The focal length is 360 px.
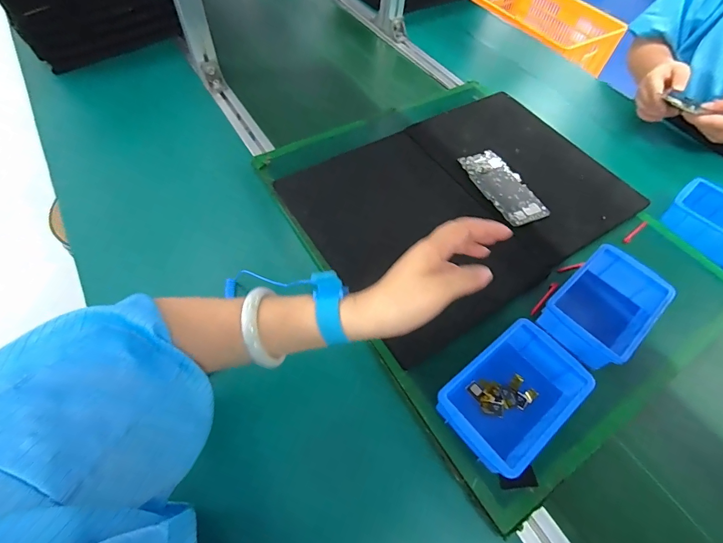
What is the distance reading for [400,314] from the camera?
297 millimetres

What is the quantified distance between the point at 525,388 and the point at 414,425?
0.14m

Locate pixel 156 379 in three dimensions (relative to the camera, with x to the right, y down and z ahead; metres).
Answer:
(-0.150, 0.080, 0.268)

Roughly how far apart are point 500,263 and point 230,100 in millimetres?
612

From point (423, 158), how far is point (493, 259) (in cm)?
22.0

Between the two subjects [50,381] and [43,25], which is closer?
[50,381]

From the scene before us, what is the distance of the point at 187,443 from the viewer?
263mm

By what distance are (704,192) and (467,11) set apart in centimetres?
74.3

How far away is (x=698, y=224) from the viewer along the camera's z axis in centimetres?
56.7

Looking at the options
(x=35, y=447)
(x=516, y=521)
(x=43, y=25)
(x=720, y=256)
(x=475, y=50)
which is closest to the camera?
(x=35, y=447)

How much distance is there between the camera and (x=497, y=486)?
368mm

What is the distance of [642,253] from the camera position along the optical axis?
22.07 inches

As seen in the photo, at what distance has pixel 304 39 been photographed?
3.551ft

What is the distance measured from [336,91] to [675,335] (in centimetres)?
105.7

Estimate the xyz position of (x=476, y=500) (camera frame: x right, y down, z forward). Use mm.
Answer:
(116, 229, 365)

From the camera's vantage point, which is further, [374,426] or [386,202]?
[386,202]

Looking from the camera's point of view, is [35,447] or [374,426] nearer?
[35,447]

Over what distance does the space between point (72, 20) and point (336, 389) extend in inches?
36.26

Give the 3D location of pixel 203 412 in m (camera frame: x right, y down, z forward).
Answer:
(-0.125, 0.112, 0.289)

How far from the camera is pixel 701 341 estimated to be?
1.704 feet

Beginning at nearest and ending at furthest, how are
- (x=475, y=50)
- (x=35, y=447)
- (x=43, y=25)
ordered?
1. (x=35, y=447)
2. (x=43, y=25)
3. (x=475, y=50)

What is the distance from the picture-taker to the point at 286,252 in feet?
1.81

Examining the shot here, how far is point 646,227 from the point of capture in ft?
1.87
